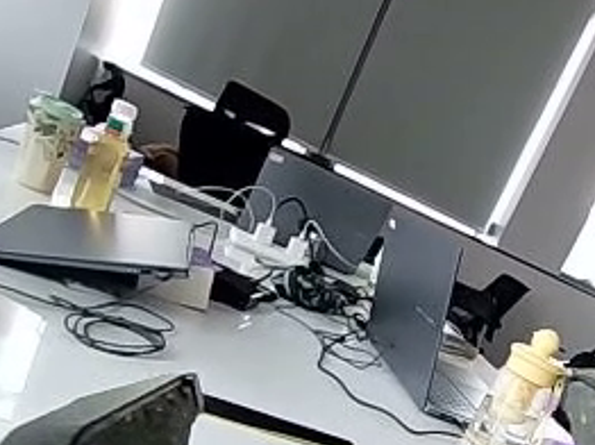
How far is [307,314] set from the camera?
47.16 inches

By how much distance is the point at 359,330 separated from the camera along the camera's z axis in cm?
122.5

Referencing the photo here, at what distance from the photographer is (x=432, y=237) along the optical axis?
975 millimetres

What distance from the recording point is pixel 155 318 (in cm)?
84.0

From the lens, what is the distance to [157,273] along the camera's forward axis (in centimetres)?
81.9

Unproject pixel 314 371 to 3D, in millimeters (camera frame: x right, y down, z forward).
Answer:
(22, 196, 894)

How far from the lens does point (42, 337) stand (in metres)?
0.659

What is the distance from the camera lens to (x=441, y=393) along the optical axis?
102.0 cm

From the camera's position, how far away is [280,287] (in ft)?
4.052

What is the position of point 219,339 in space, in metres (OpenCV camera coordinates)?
(-0.098, 0.147, 0.864)

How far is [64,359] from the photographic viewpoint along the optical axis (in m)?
0.631
